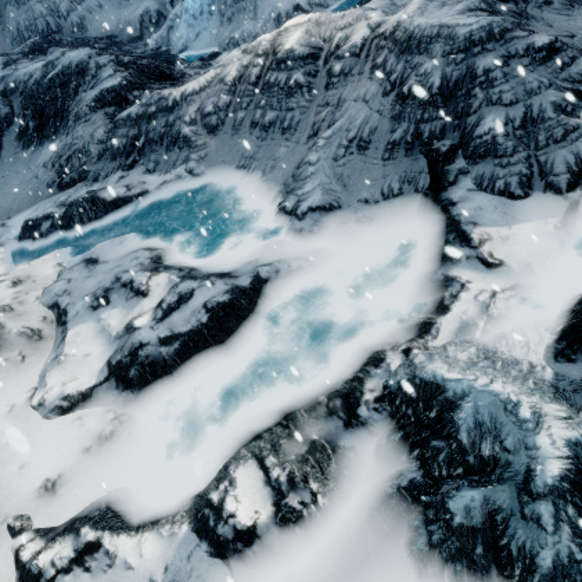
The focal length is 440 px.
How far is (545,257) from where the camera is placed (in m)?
5.37

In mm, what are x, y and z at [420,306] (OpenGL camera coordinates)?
(1529, -191, -5451)

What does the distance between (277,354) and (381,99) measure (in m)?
4.84

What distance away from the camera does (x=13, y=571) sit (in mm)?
4622

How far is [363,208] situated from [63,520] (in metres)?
5.84

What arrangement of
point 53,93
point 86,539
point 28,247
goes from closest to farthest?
point 86,539 < point 28,247 < point 53,93

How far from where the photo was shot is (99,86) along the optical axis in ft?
45.1

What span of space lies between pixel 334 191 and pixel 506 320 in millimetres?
3497

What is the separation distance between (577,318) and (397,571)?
2.85m

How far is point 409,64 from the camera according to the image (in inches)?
297

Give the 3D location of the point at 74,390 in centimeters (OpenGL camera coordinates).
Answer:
(-322, -147, -632)

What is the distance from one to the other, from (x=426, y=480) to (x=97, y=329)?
5.62 metres

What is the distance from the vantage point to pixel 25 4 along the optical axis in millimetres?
25645

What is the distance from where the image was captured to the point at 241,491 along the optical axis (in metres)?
4.27

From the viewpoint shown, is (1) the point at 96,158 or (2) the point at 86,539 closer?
(2) the point at 86,539

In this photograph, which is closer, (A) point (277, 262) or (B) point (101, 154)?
(A) point (277, 262)

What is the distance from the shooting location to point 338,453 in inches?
175

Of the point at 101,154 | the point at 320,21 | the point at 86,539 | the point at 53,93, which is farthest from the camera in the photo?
the point at 53,93

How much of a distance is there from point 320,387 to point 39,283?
7000mm

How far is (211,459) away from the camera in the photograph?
5.10 meters

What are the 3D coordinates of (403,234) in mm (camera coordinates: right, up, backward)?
(1608, 811, -6564)

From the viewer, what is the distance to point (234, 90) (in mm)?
10821

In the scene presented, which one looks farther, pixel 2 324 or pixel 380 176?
pixel 2 324
